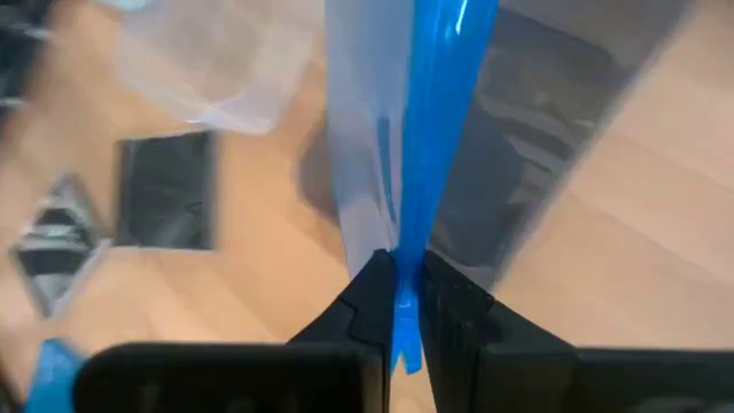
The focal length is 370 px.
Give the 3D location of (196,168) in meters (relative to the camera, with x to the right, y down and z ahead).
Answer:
(-0.174, -0.039, 0.377)

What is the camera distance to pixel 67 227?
0.459 metres

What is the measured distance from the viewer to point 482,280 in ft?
0.860

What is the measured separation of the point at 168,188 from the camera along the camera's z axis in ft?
1.286

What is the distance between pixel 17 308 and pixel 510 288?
61.9cm

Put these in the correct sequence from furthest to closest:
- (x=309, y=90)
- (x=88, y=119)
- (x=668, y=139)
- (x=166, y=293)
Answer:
(x=88, y=119) > (x=166, y=293) > (x=309, y=90) > (x=668, y=139)

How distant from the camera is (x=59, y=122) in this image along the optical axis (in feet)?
1.567

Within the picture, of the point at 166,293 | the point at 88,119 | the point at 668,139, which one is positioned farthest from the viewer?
the point at 88,119

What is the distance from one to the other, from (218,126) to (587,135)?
1.057ft

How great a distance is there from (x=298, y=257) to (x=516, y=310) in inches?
7.05

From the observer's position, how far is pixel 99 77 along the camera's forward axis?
1.474 feet

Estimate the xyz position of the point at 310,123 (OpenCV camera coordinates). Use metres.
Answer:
(-0.050, -0.073, 0.327)

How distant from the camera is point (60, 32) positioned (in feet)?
1.602

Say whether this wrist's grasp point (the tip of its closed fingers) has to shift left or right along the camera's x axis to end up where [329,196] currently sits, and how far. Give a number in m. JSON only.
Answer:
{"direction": "left", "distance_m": 0.042}

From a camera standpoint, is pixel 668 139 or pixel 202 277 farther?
pixel 202 277

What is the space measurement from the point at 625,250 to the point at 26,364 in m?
0.674

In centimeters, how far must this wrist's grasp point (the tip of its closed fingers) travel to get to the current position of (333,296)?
21.0

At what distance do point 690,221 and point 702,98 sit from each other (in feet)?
0.246

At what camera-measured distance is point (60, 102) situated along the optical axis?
479 millimetres

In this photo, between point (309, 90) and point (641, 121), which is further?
point (309, 90)

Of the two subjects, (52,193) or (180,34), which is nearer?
(180,34)

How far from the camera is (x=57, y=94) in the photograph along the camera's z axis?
0.482m

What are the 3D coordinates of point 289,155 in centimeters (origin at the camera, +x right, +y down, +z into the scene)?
(-6.9, -4.6, 33.4)

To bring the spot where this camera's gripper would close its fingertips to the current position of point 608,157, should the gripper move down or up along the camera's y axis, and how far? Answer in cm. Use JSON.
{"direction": "up", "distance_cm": 5.0}

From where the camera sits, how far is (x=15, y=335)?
19.24 inches

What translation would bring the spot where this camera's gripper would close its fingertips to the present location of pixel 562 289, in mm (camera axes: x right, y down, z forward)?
(118, 37, 133)

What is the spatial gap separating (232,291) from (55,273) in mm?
289
